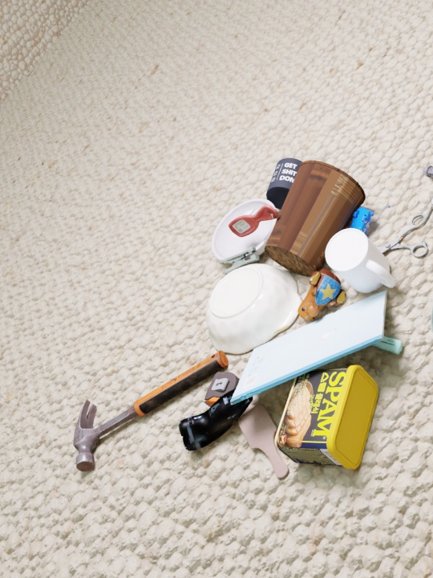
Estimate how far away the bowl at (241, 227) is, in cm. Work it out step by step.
Edge pixels: (214, 231), (272, 231)
Real size ≈ 11.1 cm
Apparent size = 272 - 214 = 58 px
Focal length ≈ 740 px
Depth = focal length × real size / apparent size = 740 × 11.1 / 58 = 141.6 cm
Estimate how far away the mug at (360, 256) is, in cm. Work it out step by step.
Edge pixels: (340, 230), (390, 288)
Real size ≈ 12.1 cm
Apparent size = √((390 - 340)² + (288 - 230)²) = 77 px
Depth = focal length × real size / apparent size = 740 × 12.1 / 77 = 116.3 cm
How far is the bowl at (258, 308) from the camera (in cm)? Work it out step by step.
Edge pixels: (206, 304), (299, 304)
Real size ≈ 16.4 cm
Apparent size = 299 - 206 = 93 px
Depth = focal length × real size / apparent size = 740 × 16.4 / 93 = 130.5 cm
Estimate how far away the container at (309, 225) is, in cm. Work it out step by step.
Edge pixels: (339, 169), (289, 270)
Real size ≈ 20.0 cm
Apparent size = √((339 - 289)² + (270 - 169)²) = 113 px
Depth = focal length × real size / apparent size = 740 × 20.0 / 113 = 131.0 cm
